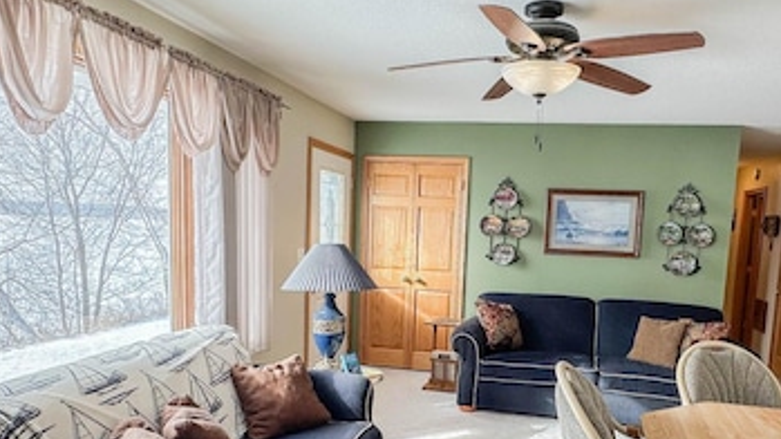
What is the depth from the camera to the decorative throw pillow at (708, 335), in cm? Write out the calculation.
Edge pixels: (683, 341), (729, 329)
True size parallel to the image plane ≈ 36.3 cm
Size in the image = √((729 − 683)² + (341 − 329)²) = 48 px
Focal length ≈ 580 px
Depth = focal length × true size ÷ size in the image = 580 × 36.3 ÷ 48 = 438.6 cm
